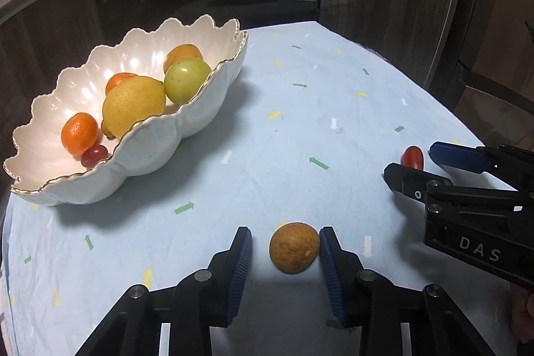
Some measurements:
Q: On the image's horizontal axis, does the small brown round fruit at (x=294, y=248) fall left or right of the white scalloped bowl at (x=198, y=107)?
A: right
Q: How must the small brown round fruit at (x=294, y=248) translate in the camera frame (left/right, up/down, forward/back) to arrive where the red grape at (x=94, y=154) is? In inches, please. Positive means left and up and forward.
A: +6.7, +2.1, +1.6
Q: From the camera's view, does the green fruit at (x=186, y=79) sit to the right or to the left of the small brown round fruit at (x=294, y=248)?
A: left
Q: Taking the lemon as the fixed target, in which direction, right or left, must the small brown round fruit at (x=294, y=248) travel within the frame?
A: left
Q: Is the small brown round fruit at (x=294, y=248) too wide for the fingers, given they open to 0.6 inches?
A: Yes
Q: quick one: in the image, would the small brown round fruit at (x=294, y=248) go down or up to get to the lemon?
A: up
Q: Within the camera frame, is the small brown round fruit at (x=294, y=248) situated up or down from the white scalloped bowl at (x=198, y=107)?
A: down
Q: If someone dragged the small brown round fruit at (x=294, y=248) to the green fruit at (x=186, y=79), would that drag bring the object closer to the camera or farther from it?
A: farther
